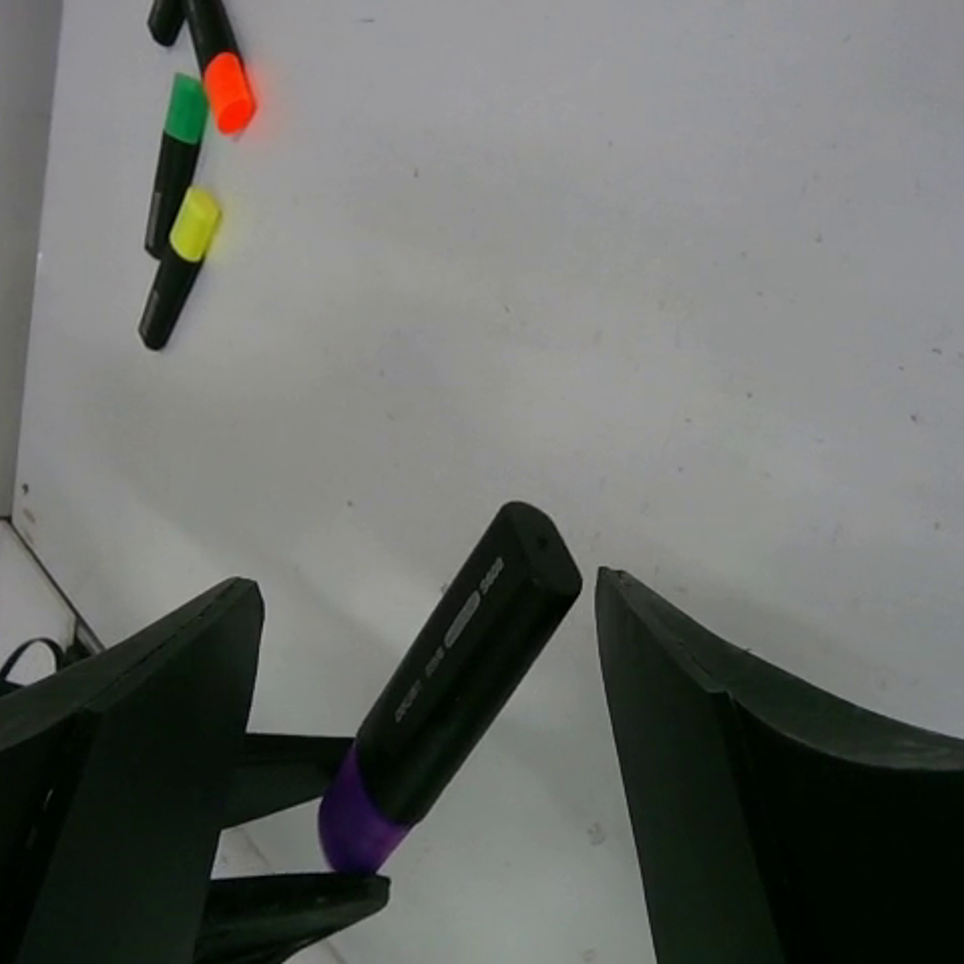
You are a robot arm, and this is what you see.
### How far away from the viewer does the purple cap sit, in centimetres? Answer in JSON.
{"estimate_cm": 18}

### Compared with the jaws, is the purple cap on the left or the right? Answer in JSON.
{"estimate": "left"}

